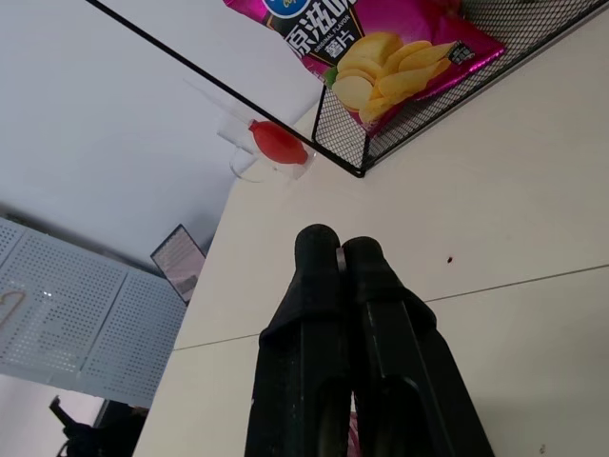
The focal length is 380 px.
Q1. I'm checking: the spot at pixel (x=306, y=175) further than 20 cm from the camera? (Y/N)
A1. Y

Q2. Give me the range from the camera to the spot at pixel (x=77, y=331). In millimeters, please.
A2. The spot at pixel (x=77, y=331) sits about 1362 mm away.

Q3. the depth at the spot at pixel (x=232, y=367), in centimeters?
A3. It's about 43.9 cm away.

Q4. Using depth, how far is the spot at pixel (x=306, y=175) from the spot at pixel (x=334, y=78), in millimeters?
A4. Around 208 mm.

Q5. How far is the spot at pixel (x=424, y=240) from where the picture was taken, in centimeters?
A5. I'd estimate 26.8 cm.

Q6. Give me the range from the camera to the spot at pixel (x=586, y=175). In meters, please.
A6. It's 0.190 m away.

